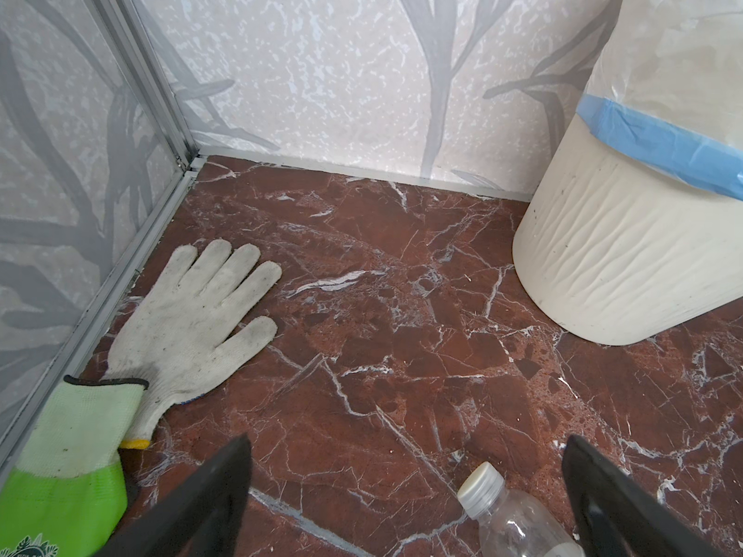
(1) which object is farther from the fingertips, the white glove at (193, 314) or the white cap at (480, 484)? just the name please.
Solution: the white glove
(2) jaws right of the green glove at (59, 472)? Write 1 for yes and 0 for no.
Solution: 1
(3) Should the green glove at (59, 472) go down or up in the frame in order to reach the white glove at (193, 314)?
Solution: up
